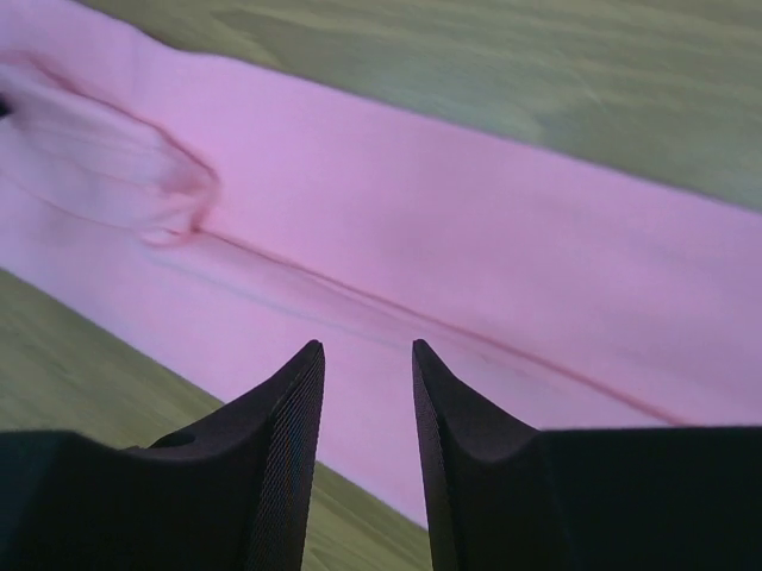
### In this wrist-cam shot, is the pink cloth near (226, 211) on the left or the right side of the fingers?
left

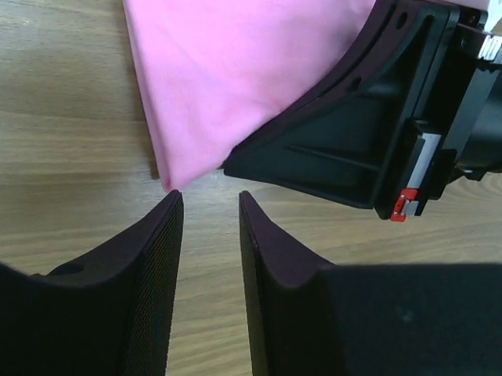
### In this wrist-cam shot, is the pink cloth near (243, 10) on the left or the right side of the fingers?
right

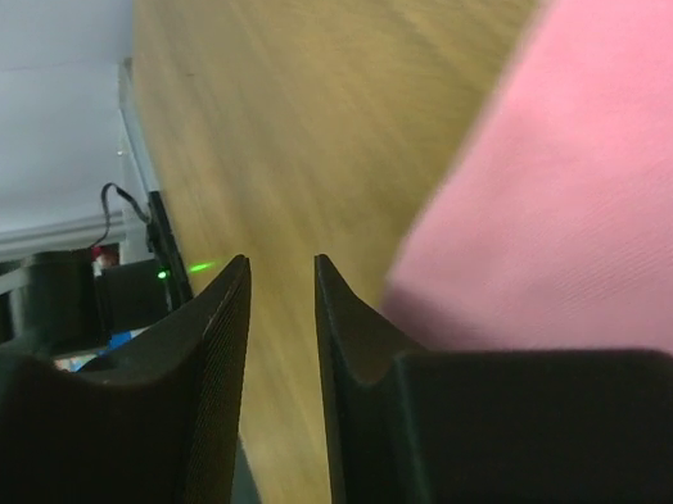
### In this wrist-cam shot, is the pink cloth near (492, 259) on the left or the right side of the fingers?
right

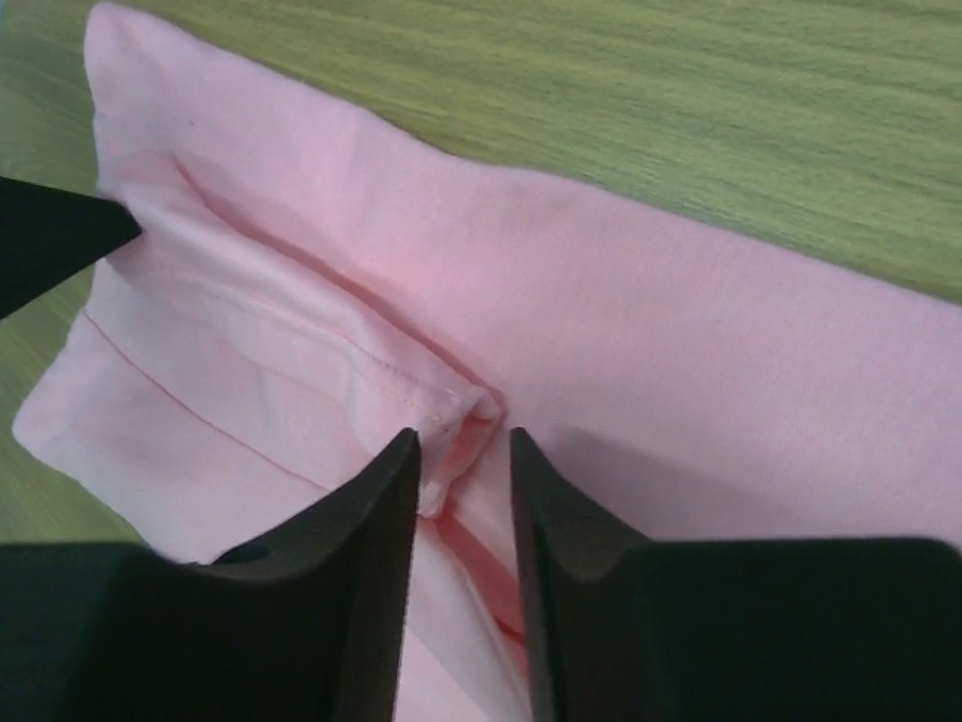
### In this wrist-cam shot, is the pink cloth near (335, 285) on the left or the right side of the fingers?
left

